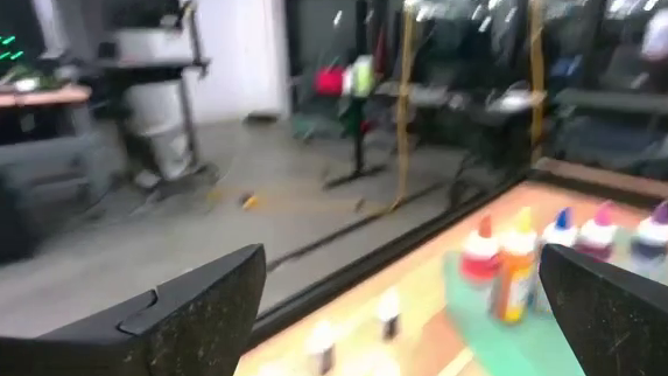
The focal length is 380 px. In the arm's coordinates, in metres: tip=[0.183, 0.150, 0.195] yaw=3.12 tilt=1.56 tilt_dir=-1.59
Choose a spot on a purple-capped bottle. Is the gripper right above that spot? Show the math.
Purple-capped bottle: at (655, 229)
Going straight down, the gripper lands: below the image
Error right in the image ≈ 0.285 m
Error up in the image ≈ 0.255 m
Image right, in the arm's axes = (cos(yaw), sin(yaw)) = (cos(3.12), sin(3.12)) = (-1.000, 0.022)
Image up, in the arm's axes = (-sin(yaw), cos(yaw)) = (-0.022, -1.000)
Move = error right × image right + error up × image up = 0.285 × (-1.000, 0.022) + 0.255 × (-0.022, -1.000) = (-0.291, -0.249) m
New position = tip + move = (0.183, 0.150) + (-0.291, -0.249) = (-0.108, -0.099) m
Length of the move = √((-0.291)² + (-0.249)²) = 0.383 m
Lined up (within 0.02 m)? 0.383 ≥ 0.02, so no
